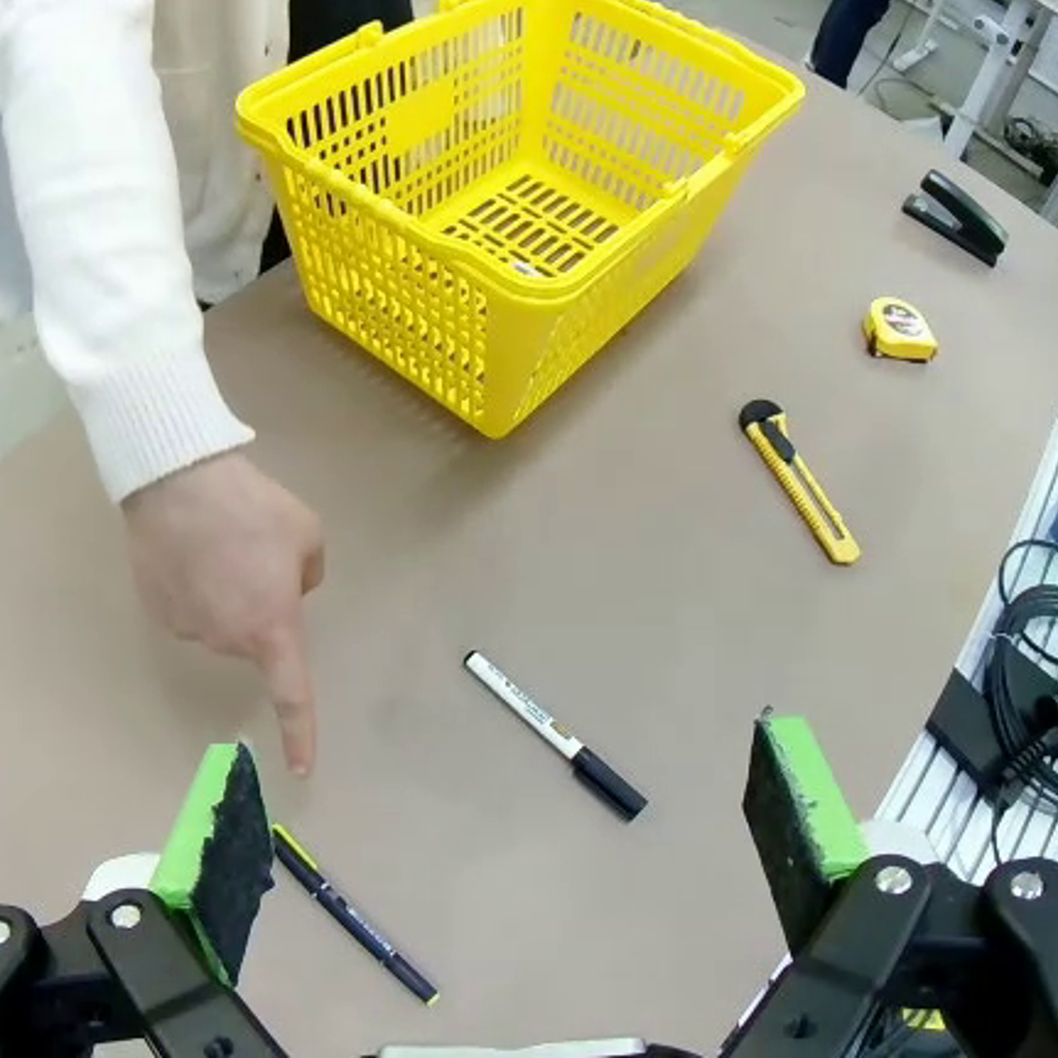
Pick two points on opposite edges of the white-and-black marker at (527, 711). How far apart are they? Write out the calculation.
Real size: about 13.6 cm
Opposite edges: (466, 655), (636, 811)
Size in the image = sqrt((636 - 466)^2 + (811 - 655)^2) = 231 px
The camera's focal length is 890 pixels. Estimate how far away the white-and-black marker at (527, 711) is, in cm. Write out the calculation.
Distance from the camera = focal length * real size / size in the image = 890 * 13.6 / 231 = 52.4 cm
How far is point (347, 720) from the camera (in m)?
0.498
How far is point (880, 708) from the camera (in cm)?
53.3
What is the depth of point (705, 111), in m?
0.647
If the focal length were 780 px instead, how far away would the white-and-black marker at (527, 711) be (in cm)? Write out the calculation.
Distance from the camera = focal length * real size / size in the image = 780 * 13.6 / 231 = 45.9 cm
